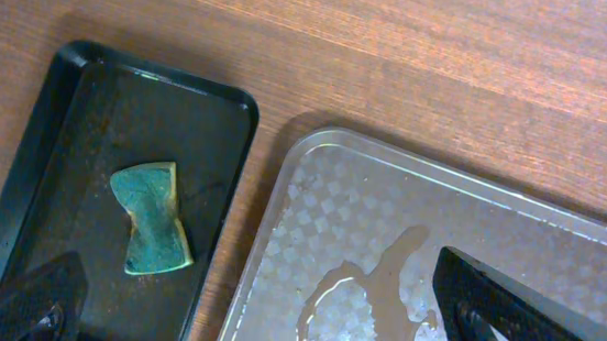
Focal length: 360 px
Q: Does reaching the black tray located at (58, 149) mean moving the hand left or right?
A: left
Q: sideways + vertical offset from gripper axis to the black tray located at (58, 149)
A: left 196 mm; down 82 mm
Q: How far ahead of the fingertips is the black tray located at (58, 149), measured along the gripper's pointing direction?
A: 232 mm
